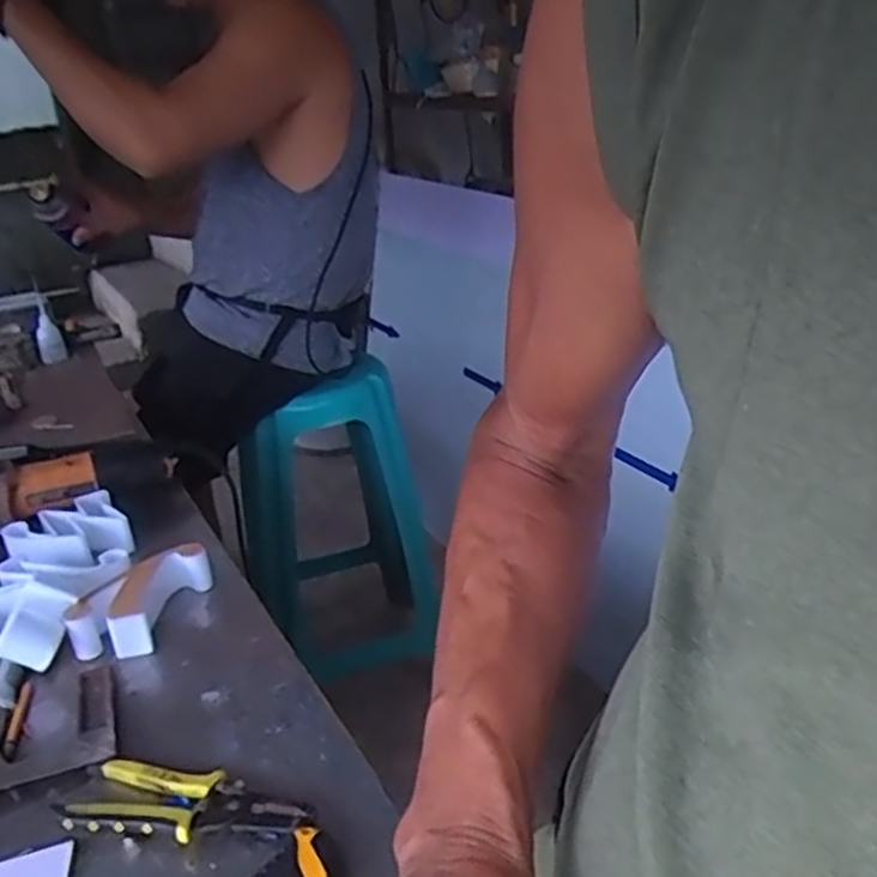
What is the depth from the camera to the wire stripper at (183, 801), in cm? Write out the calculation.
Opposite edges: (54, 804), (293, 831)
Actual size across the line of sight ≈ 16.1 cm
Size in the image = √((293 - 54)² + (831 - 804)²) = 241 px
Focal length ≈ 830 px
Distance from the camera = focal length · actual size / size in the image = 830 · 16.1 / 241 = 55.4 cm
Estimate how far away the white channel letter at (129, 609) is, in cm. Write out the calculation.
Opposite edges: (75, 653), (210, 565)
Actual size across the line of sight ≈ 14.8 cm
Size in the image = √((210 - 75)² + (653 - 565)²) = 161 px
Distance from the camera = focal length · actual size / size in the image = 830 · 14.8 / 161 = 76.3 cm
